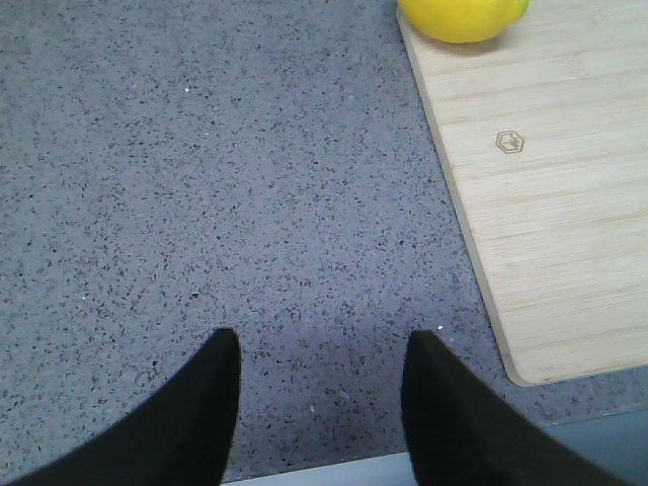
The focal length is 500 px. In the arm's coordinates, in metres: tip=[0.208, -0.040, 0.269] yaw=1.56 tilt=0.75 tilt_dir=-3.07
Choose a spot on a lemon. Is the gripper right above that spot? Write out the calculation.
Lemon: pixel (451, 20)
Going straight down, the gripper lands at: (335, 401)
Gap right in the image ≈ 0.070 m
Gap up in the image ≈ 0.217 m
Image right, in the arm's axes = (cos(yaw), sin(yaw)) = (cos(1.56), sin(1.56)) = (0.011, 1.000)
Image up, in the arm's axes = (-sin(yaw), cos(yaw)) = (-1.000, 0.011)
Move = gap right × image right + gap up × image up = 0.070 × (0.011, 1.000) + 0.217 × (-1.000, 0.011) = (-0.216, 0.072) m
Goal = tip + move = (0.208, -0.040) + (-0.216, 0.072) = (-0.008, 0.032) m
Length of the move = √((-0.216)² + 0.072²) = 0.228 m
Lined up (within 0.02 m)? 0.228 ≥ 0.02, so no
